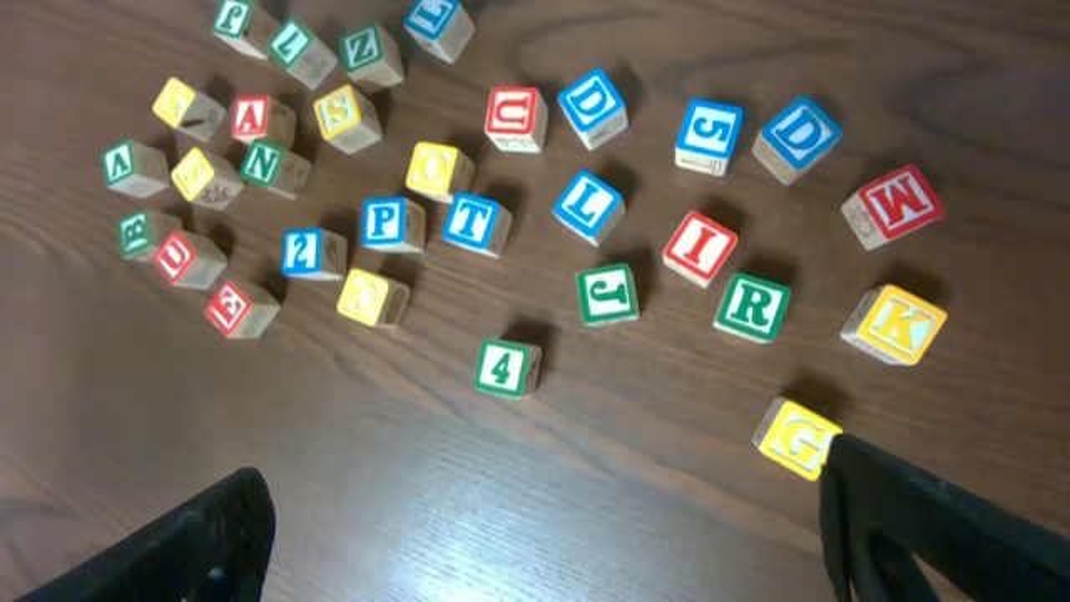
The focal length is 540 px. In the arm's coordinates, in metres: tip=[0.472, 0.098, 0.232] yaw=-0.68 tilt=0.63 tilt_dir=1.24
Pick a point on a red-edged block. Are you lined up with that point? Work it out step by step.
Red-edged block: at (699, 248)
Going straight down, the gripper lands at: (628, 417)
Gap right in the image ≈ 0.042 m
Gap up in the image ≈ 0.092 m
Image right, in the arm's axes = (cos(yaw), sin(yaw)) = (cos(-0.68), sin(-0.68)) = (0.778, -0.629)
Image up, in the arm's axes = (-sin(yaw), cos(yaw)) = (0.629, 0.778)
Move = gap right × image right + gap up × image up = 0.042 × (0.778, -0.629) + 0.092 × (0.629, 0.778) = (0.091, 0.045) m
New position = tip + move = (0.472, 0.098) + (0.091, 0.045) = (0.563, 0.143) m
Length of the move = √(0.091² + 0.045²) = 0.102 m
Lined up (within 0.02 m)? 0.102 ≥ 0.02, so no
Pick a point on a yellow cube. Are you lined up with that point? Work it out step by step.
Yellow cube: at (373, 300)
Going straight down, the gripper lands at: (628, 417)
Gap right in the image ≈ -0.154 m
Gap up in the image ≈ 0.071 m
Image right, in the arm's axes = (cos(yaw), sin(yaw)) = (cos(-0.68), sin(-0.68)) = (0.778, -0.629)
Image up, in the arm's axes = (-sin(yaw), cos(yaw)) = (0.629, 0.778)
Move = gap right × image right + gap up × image up = -0.154 × (0.778, -0.629) + 0.071 × (0.629, 0.778) = (-0.075, 0.152) m
New position = tip + move = (0.472, 0.098) + (-0.075, 0.152) = (0.397, 0.250) m
Length of the move = √((-0.075)² + 0.152²) = 0.169 m
Lined up (within 0.02 m)? 0.169 ≥ 0.02, so no
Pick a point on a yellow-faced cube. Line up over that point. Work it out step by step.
Yellow-faced cube: at (793, 435)
Going straight down, the gripper lands at: (628, 417)
Gap right in the image ≈ 0.084 m
Gap up in the image ≈ -0.005 m
Image right, in the arm's axes = (cos(yaw), sin(yaw)) = (cos(-0.68), sin(-0.68)) = (0.778, -0.629)
Image up, in the arm's axes = (-sin(yaw), cos(yaw)) = (0.629, 0.778)
Move = gap right × image right + gap up × image up = 0.084 × (0.778, -0.629) + (-0.005) × (0.629, 0.778) = (0.062, -0.057) m
New position = tip + move = (0.472, 0.098) + (0.062, -0.057) = (0.534, 0.041) m
Length of the move = √(0.062² + (-0.057)²) = 0.084 m
Lined up to begin with (within 0.02 m)? 0.084 ≥ 0.02, so no
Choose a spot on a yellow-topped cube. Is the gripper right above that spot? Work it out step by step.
Yellow-topped cube: at (440, 168)
Going straight down, the gripper lands at: (628, 417)
Gap right in the image ≈ -0.109 m
Gap up in the image ≈ 0.152 m
Image right, in the arm's axes = (cos(yaw), sin(yaw)) = (cos(-0.68), sin(-0.68)) = (0.778, -0.629)
Image up, in the arm's axes = (-sin(yaw), cos(yaw)) = (0.629, 0.778)
Move = gap right × image right + gap up × image up = -0.109 × (0.778, -0.629) + 0.152 × (0.629, 0.778) = (0.011, 0.187) m
New position = tip + move = (0.472, 0.098) + (0.011, 0.187) = (0.483, 0.285) m
Length of the move = √(0.011² + 0.187²) = 0.187 m
Lined up (within 0.02 m)? 0.187 ≥ 0.02, so no
